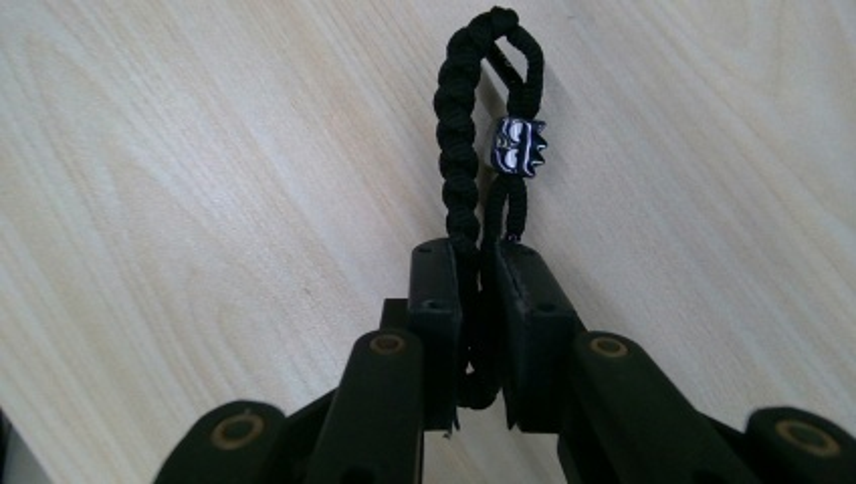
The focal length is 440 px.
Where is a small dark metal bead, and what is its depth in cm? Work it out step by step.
Location: (519, 148)
Endpoints: (514, 173), (523, 119)
Size in pixels = √((523 − 514)² + (173 − 119)²) = 55 px
Actual size ≈ 1.1 cm
Depth = focal length × actual size ÷ size in pixels = 440 × 1.1 ÷ 55 = 8.8 cm
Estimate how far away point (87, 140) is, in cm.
12.6
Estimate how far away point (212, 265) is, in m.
0.127
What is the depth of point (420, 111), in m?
0.124
